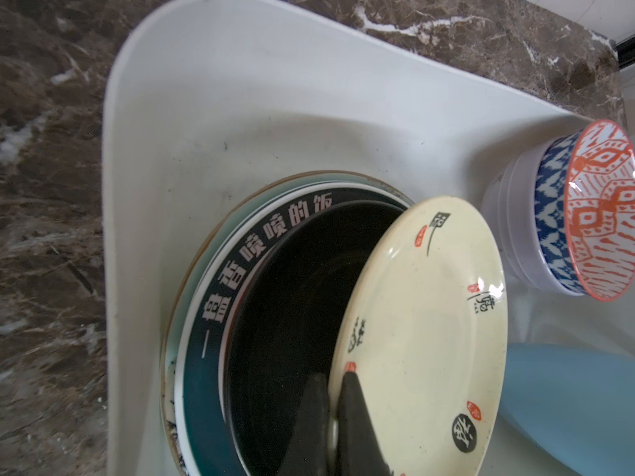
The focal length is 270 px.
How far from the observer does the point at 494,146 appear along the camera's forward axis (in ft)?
0.705

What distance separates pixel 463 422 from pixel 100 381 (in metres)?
0.202

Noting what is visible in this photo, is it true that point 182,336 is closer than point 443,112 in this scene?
Yes

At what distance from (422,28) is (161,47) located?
0.785 feet

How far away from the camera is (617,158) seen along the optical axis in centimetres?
19.6

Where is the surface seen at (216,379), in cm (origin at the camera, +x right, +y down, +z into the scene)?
(-4.5, 5.9, 12.3)

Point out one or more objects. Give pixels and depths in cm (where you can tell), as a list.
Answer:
- black plate (283, 308)
- cream plate (418, 329): 13.9 cm
- red-white patterned bowl (600, 210): 21.4 cm
- lilac bowl (506, 230): 19.3 cm

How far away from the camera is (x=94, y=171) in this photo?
0.142m

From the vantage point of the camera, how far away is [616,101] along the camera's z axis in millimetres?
381

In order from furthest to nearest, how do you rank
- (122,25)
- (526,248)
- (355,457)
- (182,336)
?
1. (526,248)
2. (122,25)
3. (182,336)
4. (355,457)

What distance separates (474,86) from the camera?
0.146 metres

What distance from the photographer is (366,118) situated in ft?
0.575

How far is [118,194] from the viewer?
0.079 metres

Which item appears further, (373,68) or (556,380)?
(556,380)

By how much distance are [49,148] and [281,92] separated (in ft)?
0.378

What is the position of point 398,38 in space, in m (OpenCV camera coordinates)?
(0.069, -0.159, 0.224)

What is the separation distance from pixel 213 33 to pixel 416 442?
198 mm

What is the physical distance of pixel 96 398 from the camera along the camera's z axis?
0.136m
